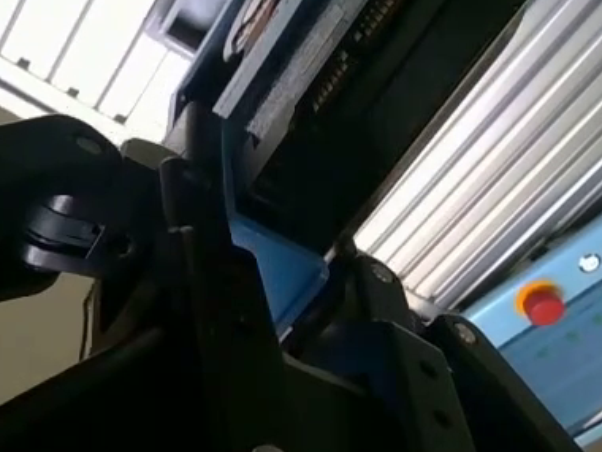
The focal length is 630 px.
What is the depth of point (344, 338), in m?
0.110
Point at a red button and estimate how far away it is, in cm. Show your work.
Location: (541, 308)
Edge pixels: (531, 291), (555, 322)
Size in pixels = √((555 - 531)² + (322 - 291)²) = 39 px
Physical size ≈ 3.0 cm
Distance from the camera = focal length × physical size / size in pixels = 630 × 3.0 / 39 = 48.5 cm
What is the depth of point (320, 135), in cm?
12.8
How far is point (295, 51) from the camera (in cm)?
14.3
